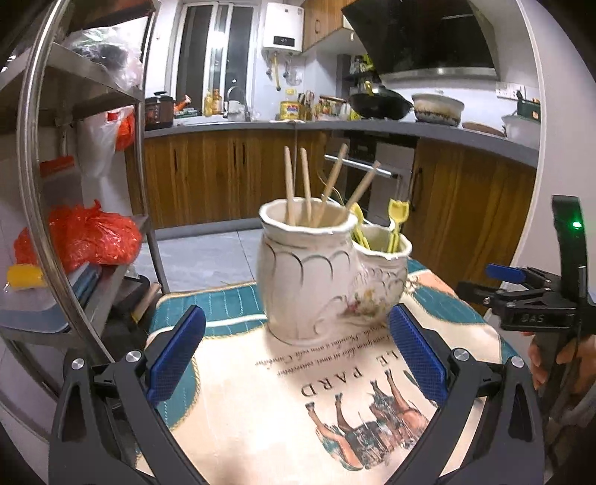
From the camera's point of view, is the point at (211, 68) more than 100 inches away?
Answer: no
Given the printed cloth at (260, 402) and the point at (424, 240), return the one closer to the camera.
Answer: Looks like the printed cloth at (260, 402).
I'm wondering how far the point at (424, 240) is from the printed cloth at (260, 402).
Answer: The distance is about 26.6 inches.
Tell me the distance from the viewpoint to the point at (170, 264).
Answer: 48.8 inches, roughly.
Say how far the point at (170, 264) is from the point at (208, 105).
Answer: It's about 55.3 inches.
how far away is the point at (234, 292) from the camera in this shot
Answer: Approximately 11.3 inches.
